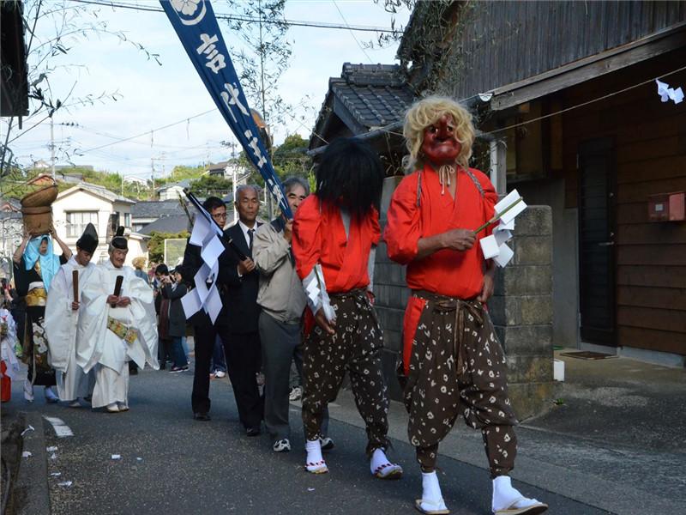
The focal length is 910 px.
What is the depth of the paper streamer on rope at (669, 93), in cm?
794.5
